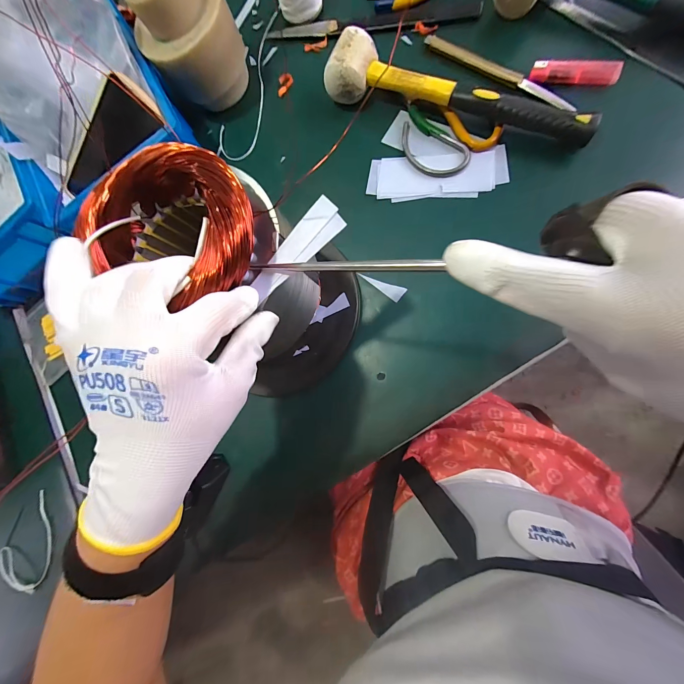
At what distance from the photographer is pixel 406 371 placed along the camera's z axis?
0.321m

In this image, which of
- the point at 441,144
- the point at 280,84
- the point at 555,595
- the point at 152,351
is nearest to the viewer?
the point at 152,351

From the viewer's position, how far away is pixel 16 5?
280mm

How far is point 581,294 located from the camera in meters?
0.098

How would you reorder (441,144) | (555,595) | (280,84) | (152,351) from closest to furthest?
(152,351) → (555,595) → (441,144) → (280,84)

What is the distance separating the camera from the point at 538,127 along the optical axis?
0.953 feet

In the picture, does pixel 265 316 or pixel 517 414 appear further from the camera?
pixel 517 414

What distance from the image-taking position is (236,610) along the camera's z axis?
44.43 inches

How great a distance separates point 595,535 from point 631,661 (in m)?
0.203

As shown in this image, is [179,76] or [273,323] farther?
[179,76]

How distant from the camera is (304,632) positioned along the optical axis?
3.436ft

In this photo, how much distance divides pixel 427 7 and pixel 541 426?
535 millimetres

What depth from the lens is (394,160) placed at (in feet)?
1.118

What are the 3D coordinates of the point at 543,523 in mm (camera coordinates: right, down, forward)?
(210, 189, 311)

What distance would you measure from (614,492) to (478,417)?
167mm

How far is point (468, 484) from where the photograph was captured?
0.368 metres

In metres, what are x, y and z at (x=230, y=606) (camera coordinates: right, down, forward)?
(-0.424, 1.005, 1.131)

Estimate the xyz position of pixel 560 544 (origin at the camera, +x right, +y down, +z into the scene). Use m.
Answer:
(0.211, 0.196, 0.288)

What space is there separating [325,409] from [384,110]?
13.94 inches

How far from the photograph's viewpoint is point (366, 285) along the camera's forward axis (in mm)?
334

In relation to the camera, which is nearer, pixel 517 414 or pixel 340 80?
pixel 340 80

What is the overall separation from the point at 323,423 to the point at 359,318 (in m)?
0.120

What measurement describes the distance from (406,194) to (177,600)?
1.495 m
